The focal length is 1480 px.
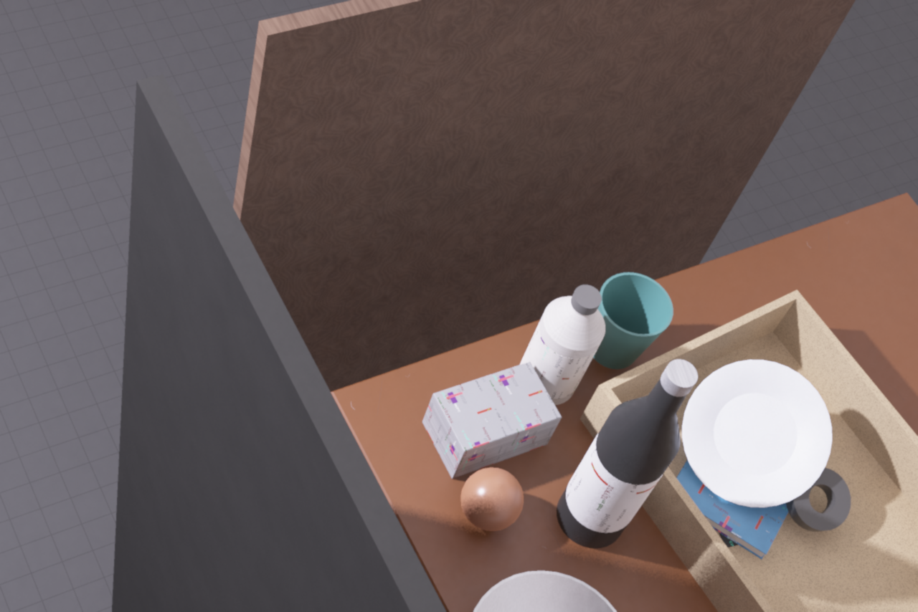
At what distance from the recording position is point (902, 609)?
161.0cm

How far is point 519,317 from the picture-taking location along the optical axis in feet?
7.507

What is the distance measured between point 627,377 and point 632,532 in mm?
168

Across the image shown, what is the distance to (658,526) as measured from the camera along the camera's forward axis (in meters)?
1.603

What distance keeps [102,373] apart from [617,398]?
37.88 inches

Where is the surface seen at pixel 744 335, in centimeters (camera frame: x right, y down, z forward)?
(33.4, 3.5, 173.0)

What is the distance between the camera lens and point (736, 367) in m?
1.644

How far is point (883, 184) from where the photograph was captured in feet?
9.389

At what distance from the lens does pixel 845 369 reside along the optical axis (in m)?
1.702

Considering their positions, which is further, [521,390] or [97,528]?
[97,528]

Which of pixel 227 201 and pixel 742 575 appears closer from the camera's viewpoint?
pixel 227 201

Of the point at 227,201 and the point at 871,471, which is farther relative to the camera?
the point at 871,471

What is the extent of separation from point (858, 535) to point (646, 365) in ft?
1.011

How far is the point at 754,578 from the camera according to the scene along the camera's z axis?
1.592 metres

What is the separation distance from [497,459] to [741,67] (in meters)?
0.695

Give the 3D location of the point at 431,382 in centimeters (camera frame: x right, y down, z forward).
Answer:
(-3.1, 8.5, 164.9)

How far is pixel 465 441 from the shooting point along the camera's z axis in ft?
5.057
